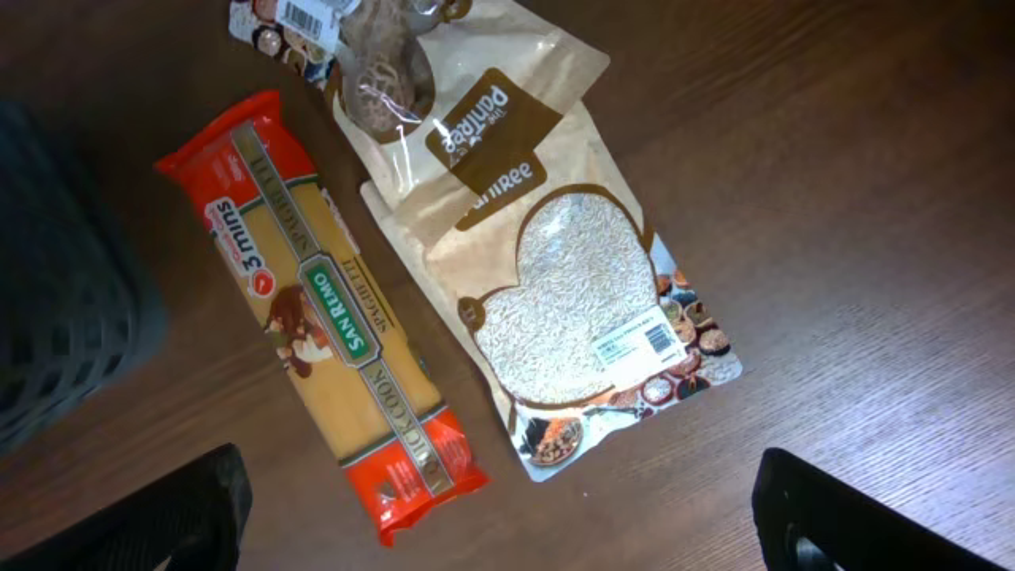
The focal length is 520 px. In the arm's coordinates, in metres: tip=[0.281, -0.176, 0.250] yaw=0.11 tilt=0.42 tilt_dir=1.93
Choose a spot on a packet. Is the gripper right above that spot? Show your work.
Packet: at (241, 168)
Going straight down, the gripper lands at: (545, 331)
Offset right in the picture ≈ -0.204 m
Offset up in the picture ≈ 0.106 m
Picture right, in the arm's axes = (cos(yaw), sin(yaw)) = (cos(0.11), sin(0.11)) = (0.994, 0.110)
Picture up, in the arm's axes = (-sin(yaw), cos(yaw)) = (-0.110, 0.994)
Move = offset right × picture right + offset up × picture up = -0.204 × (0.994, 0.110) + 0.106 × (-0.110, 0.994) = (-0.214, 0.083) m
Target = tip + move = (0.281, -0.176) + (-0.214, 0.083) = (0.067, -0.093) m
Distance to move = √((-0.214)² + 0.083²) = 0.230 m
Lined up (within 0.02 m)? 0.230 ≥ 0.02, so no
